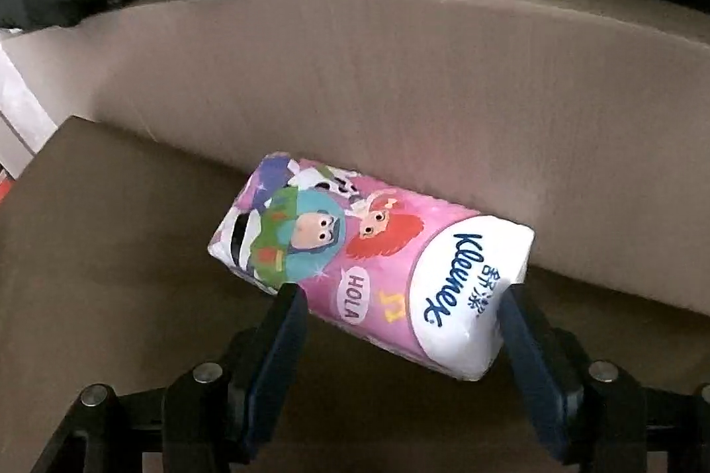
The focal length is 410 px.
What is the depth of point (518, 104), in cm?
9.2
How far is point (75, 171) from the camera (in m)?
0.237
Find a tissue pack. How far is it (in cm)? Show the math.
Location: (371, 262)
Opposite edges: (343, 330), (392, 186)
Span in the image = √((392 − 343)² + (330 − 186)²) = 152 px
Physical span ≈ 5.0 cm
Distance = focal length × physical span / span in the image = 410 × 5.0 / 152 = 13.5 cm
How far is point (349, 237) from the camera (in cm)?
13.0
